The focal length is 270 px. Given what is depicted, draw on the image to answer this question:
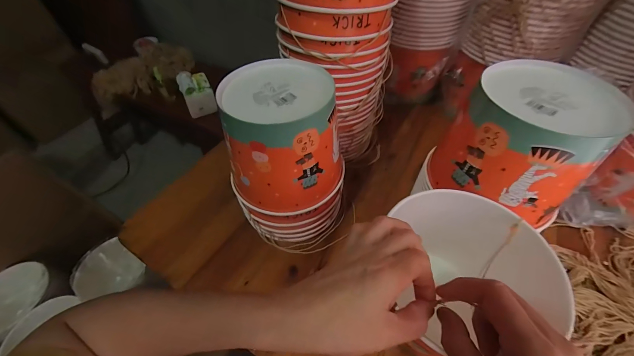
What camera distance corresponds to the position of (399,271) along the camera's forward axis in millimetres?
196

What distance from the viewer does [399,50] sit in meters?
0.531

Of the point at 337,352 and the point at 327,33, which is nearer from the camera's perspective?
the point at 337,352

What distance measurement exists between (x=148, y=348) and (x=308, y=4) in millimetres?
386

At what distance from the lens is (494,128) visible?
0.256 m

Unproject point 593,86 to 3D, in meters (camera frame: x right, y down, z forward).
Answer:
(0.290, -0.097, 0.280)

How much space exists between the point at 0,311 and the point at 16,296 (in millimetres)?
42

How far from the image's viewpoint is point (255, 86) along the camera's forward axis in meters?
0.315

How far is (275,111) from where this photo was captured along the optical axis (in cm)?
28.7

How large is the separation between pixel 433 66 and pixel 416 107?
0.319ft

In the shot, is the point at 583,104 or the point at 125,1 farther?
the point at 125,1

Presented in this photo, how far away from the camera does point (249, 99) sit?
300mm

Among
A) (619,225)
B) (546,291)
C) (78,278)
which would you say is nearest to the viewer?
(546,291)

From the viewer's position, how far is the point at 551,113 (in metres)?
0.256

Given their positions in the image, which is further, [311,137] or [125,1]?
[125,1]

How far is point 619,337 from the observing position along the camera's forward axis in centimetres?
28.5

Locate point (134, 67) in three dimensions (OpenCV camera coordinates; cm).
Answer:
(-70.2, -42.7, 102.5)

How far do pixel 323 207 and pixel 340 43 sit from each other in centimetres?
22.0

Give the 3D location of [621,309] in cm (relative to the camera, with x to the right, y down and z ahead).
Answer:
(35.0, 15.1, 30.6)

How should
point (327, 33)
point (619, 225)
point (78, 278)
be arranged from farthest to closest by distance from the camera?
point (78, 278)
point (619, 225)
point (327, 33)

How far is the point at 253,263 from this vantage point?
390 millimetres

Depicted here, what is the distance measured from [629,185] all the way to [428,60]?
14.24 inches

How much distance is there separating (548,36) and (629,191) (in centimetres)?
25.1
